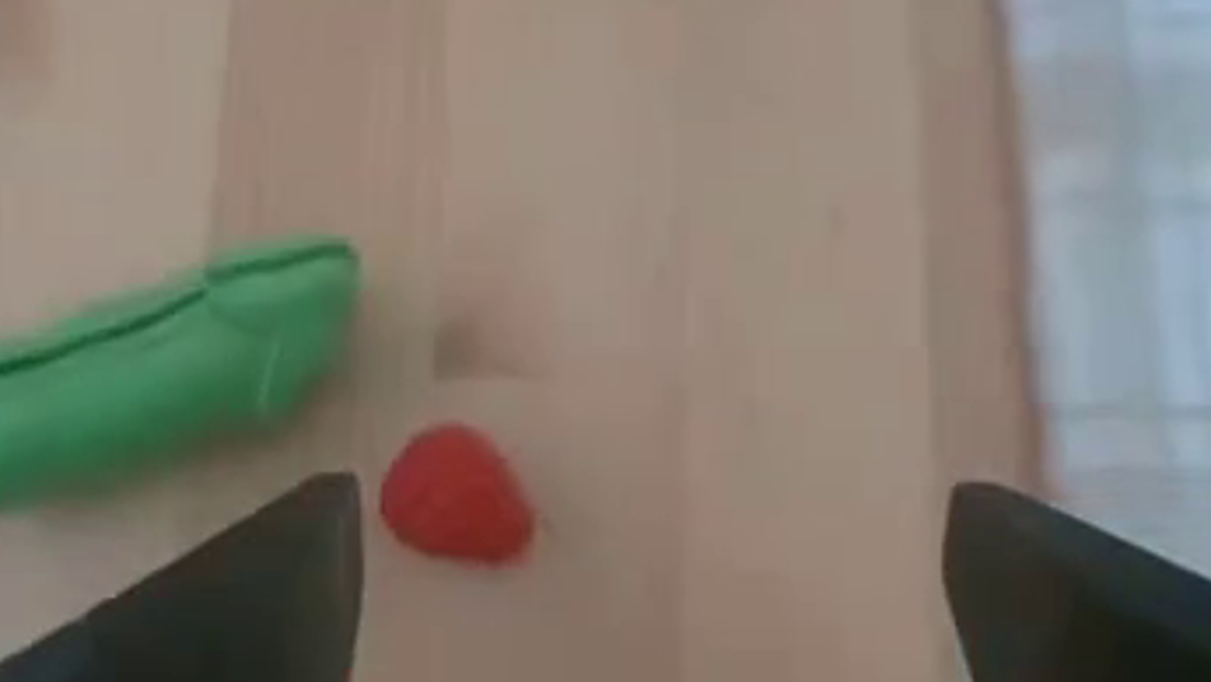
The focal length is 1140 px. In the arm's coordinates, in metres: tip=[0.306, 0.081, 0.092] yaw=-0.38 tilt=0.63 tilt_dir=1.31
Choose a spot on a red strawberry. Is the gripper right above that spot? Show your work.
Red strawberry: pixel (449, 501)
Where the gripper would land: (666, 597)
Error right in the image ≈ -0.038 m
Error up in the image ≈ 0.016 m
Image right, in the arm's axes = (cos(yaw), sin(yaw)) = (cos(-0.38), sin(-0.38)) = (0.929, -0.371)
Image up, in the arm's axes = (-sin(yaw), cos(yaw)) = (0.371, 0.929)
Move = error right × image right + error up × image up = -0.038 × (0.929, -0.371) + 0.016 × (0.371, 0.929) = (-0.029, 0.029) m
Goal = tip + move = (0.306, 0.081) + (-0.029, 0.029) = (0.277, 0.110) m
Distance to move = √((-0.029)² + 0.029²) = 0.041 m
Lined up (within 0.02 m)? 0.041 ≥ 0.02, so no
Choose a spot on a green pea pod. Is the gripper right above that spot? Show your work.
Green pea pod: pixel (22, 417)
Where the gripper would land: (666, 597)
Error right in the image ≈ -0.111 m
Error up in the image ≈ 0.030 m
Image right, in the arm's axes = (cos(yaw), sin(yaw)) = (cos(-0.38), sin(-0.38)) = (0.929, -0.371)
Image up, in the arm's axes = (-sin(yaw), cos(yaw)) = (0.371, 0.929)
Move = error right × image right + error up × image up = -0.111 × (0.929, -0.371) + 0.030 × (0.371, 0.929) = (-0.092, 0.069) m
Goal = tip + move = (0.306, 0.081) + (-0.092, 0.069) = (0.214, 0.150) m
Distance to move = √((-0.092)² + 0.069²) = 0.115 m
Lined up (within 0.02 m)? 0.115 ≥ 0.02, so no
